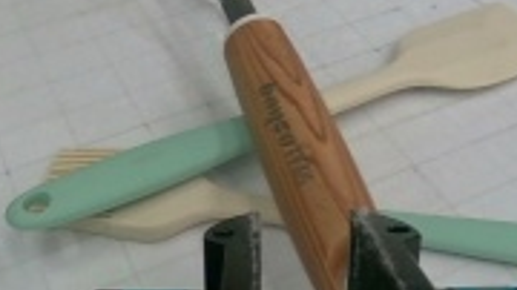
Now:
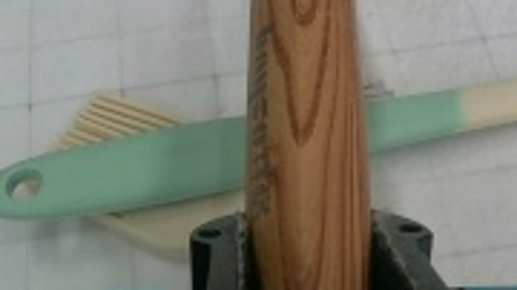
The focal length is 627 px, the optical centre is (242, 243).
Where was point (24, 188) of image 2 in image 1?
[36, 207]
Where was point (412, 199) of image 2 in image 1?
hidden
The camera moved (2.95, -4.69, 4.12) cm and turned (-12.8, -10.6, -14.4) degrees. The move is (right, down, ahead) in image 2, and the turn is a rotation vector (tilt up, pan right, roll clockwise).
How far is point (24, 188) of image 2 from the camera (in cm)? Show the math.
Same point in image 1: (36, 207)
Lens distortion: small
Corrected for the turn = (36, 207) rotated by (12.8, 10.6, 14.4) degrees = (184, 31)
Parallax in x = 184 − 24 = 160 px
Pixels from centre = 184 − 242 = -58 px
Depth = (focal length × move right − pixels from centre × move ahead) ÷ parallax = (627 × 2.95 − (-58) × 4.12) ÷ 160 = (1849.65 − (-238.96)) ÷ 160 = 2088.61 ÷ 160 = 13.1 cm
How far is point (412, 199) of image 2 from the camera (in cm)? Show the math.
Same point in image 1: hidden, so can't triangulate
Depth ≈ 14.2 cm
